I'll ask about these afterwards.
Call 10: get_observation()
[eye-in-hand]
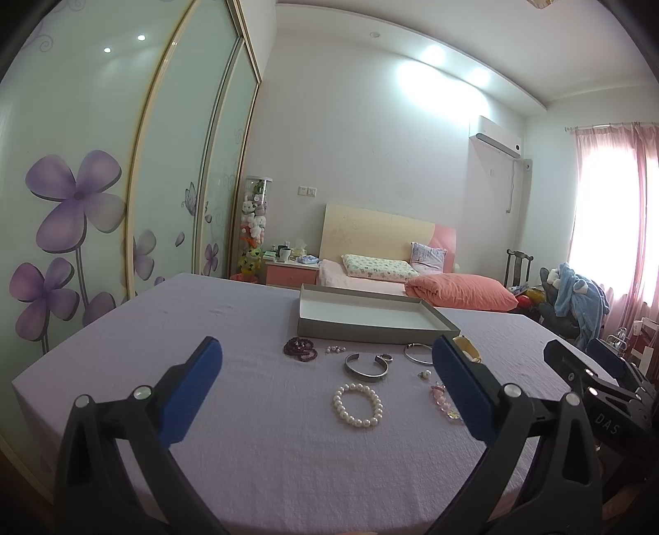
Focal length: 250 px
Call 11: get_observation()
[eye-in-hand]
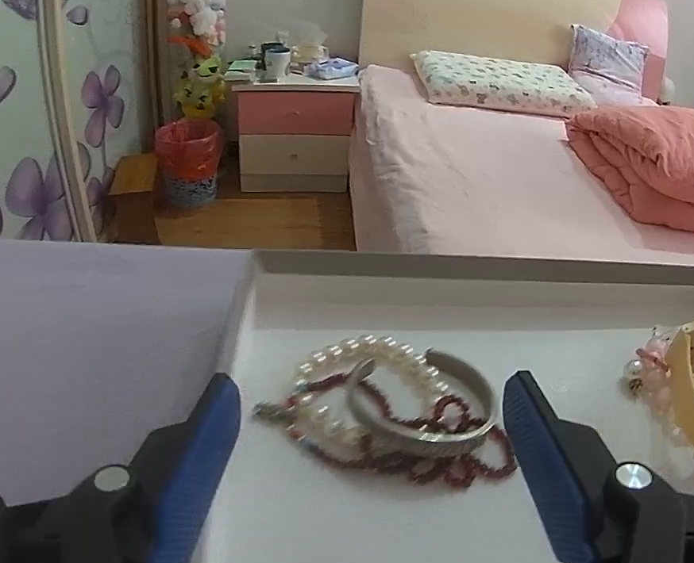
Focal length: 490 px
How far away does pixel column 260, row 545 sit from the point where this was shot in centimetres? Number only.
16
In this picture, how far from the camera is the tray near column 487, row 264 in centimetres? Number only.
27
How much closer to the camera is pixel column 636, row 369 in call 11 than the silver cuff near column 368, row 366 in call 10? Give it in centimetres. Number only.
14
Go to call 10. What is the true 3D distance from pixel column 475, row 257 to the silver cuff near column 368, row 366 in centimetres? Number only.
295
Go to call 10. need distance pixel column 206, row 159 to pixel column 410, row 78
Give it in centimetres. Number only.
241
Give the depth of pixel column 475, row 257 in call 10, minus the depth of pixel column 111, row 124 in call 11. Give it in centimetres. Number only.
122
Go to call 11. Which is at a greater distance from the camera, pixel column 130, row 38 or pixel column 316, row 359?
pixel column 130, row 38
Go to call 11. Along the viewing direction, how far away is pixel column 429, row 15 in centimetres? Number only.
176
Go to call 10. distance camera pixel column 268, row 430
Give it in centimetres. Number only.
21
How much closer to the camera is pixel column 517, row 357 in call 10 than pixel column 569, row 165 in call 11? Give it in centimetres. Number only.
85
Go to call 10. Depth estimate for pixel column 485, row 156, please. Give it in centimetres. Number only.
248
